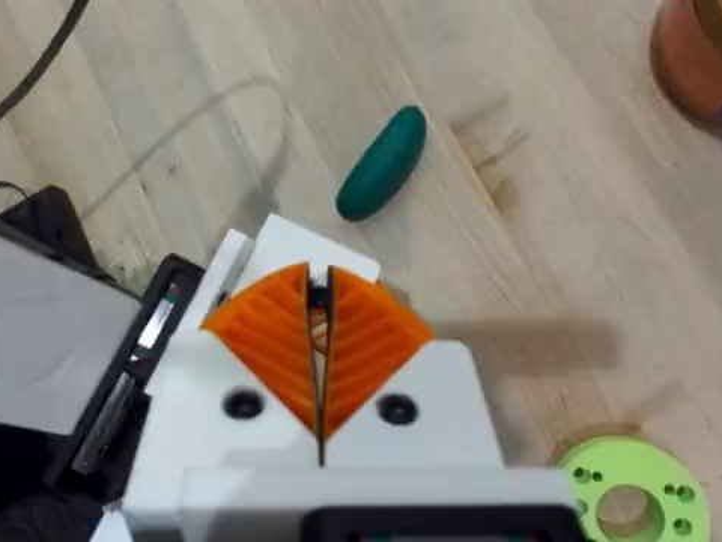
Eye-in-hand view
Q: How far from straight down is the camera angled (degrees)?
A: 7°
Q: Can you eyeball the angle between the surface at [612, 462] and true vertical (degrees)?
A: 87°
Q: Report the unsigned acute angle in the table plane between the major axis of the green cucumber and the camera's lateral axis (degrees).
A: 52°
